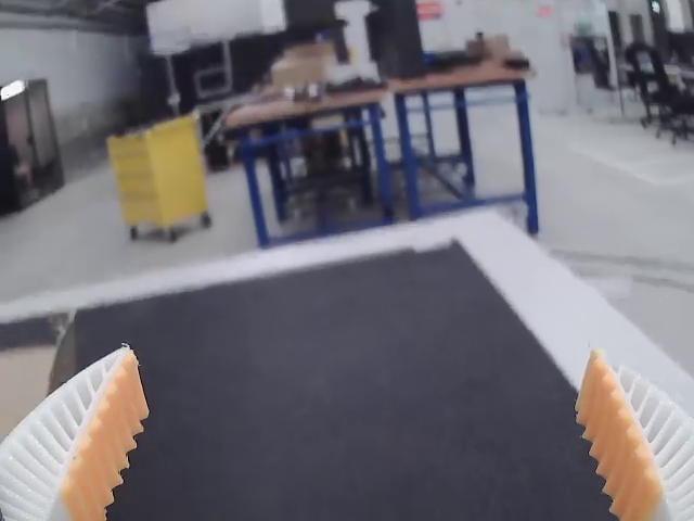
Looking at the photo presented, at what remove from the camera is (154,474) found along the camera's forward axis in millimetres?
498

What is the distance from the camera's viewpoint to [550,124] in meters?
6.703

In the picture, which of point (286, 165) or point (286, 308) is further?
point (286, 165)

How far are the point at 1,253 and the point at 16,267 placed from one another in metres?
0.714

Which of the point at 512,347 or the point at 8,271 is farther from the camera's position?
the point at 8,271

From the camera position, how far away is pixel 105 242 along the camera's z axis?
4.623 m

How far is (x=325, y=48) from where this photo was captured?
12.736ft

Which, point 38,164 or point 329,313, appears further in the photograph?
point 38,164

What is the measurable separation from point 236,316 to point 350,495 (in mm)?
452

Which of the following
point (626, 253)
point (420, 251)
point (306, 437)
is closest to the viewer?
point (306, 437)

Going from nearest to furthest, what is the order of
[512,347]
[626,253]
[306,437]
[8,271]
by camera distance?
[306,437] < [512,347] < [626,253] < [8,271]

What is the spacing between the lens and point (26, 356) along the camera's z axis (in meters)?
0.430

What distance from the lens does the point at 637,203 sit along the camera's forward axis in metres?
3.792

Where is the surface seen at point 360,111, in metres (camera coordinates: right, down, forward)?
(0.029, -0.937, 3.360)

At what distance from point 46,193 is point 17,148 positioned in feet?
2.571

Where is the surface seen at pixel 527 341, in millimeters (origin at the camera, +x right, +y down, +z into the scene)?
(191, 76, 640)

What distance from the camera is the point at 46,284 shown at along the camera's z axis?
3.847 m

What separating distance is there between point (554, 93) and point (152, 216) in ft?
16.324

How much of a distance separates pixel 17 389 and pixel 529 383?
47.2 centimetres

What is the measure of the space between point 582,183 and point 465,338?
4.232m

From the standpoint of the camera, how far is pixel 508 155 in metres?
5.125

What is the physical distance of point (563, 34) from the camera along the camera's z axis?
6.430 meters

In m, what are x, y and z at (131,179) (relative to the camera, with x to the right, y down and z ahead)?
(-1.781, -0.747, 4.417)
